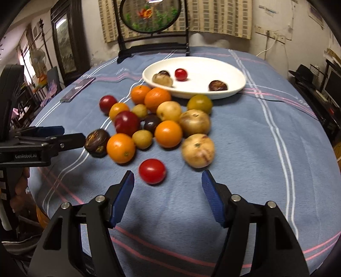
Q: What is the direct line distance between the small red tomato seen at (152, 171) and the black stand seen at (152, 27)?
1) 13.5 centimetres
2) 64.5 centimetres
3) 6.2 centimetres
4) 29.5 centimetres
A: 2
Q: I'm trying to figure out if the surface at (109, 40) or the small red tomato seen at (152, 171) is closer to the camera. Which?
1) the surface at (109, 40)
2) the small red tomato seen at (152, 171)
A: 2
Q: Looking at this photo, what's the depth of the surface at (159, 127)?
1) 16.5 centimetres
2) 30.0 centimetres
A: 1
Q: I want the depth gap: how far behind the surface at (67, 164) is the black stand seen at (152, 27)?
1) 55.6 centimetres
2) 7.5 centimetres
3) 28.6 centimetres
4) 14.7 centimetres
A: 3
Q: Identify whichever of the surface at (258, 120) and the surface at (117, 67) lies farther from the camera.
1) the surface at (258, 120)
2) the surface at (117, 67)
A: 2
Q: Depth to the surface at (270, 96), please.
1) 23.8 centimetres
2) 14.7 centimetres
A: 1
